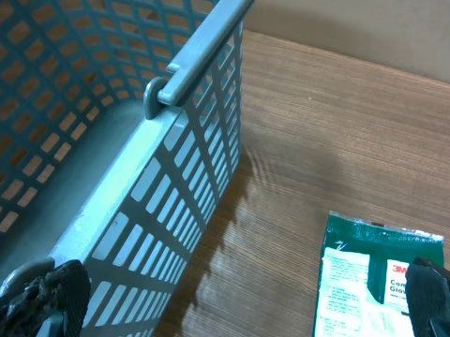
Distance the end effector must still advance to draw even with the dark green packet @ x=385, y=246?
8.6 inches.

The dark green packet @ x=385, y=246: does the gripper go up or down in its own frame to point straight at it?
Down.

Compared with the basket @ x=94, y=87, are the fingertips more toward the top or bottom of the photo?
Bottom.

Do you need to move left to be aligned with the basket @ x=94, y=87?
Yes.

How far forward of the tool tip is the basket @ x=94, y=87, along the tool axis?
14.4 inches.

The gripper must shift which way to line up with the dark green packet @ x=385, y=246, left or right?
Right.

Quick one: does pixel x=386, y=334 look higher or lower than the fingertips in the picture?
Lower.

